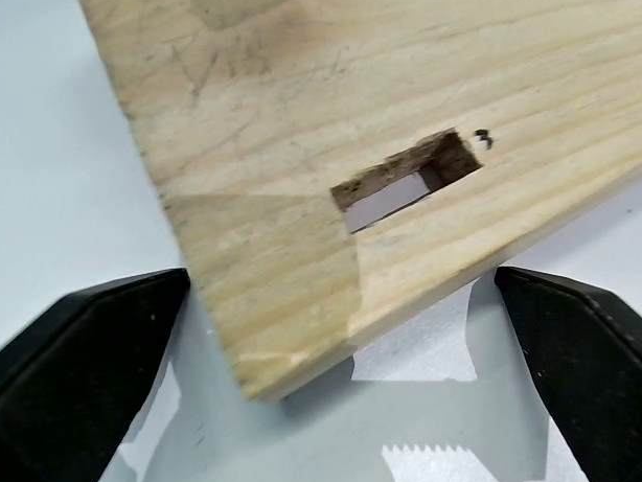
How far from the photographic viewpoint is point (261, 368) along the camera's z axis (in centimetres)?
6.5

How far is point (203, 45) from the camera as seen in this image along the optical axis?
0.279 feet

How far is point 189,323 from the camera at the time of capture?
0.098 meters

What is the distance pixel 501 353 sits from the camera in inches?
3.60

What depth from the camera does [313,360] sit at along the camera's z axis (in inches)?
2.59

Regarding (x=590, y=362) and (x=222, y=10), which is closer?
(x=590, y=362)

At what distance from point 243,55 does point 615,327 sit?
101 mm

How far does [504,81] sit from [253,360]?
9.7 cm

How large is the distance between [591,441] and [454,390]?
3.4 cm

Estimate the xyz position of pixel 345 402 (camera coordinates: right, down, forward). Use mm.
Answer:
(7, 47, 89)

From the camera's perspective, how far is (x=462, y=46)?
0.297ft

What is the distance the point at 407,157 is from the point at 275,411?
0.079 metres

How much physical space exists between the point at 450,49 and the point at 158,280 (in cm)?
9.7

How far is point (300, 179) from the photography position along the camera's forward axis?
0.076 m

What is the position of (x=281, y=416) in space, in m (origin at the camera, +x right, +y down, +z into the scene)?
(-0.011, 0.050, 0.088)

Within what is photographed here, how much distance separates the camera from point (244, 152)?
7.8cm

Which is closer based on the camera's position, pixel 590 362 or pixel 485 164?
pixel 590 362

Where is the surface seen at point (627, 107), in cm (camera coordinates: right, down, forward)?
(8.7, -3.8, 8.7)

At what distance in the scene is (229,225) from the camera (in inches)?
2.87

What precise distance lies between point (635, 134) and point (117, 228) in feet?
0.516
